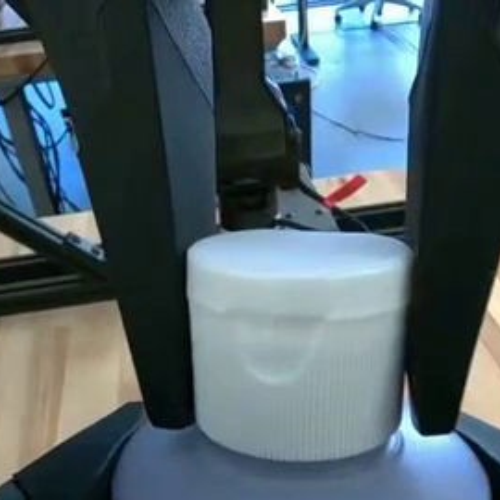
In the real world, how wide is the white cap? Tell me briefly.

Looks like 24 mm.

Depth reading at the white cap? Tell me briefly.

The depth is 65 mm.

